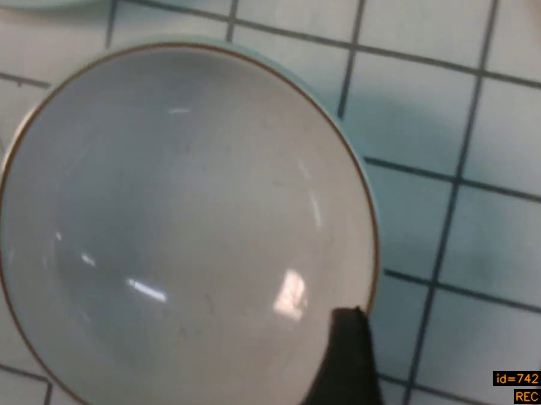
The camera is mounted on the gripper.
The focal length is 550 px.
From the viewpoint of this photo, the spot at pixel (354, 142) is 20.6 cm away.
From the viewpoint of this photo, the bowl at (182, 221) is 21.7 cm away.
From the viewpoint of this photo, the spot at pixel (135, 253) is 22.1 cm away.
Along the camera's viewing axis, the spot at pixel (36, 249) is 21.8 cm out.
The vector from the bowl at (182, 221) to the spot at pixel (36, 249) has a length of 5.7 cm.
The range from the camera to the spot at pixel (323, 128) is 20.7 cm.
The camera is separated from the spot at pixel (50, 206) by 22.0 cm.
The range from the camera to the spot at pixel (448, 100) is 20.1 cm.
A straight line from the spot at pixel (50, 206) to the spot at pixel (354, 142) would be 12.1 cm long.
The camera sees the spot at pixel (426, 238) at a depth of 20.5 cm.
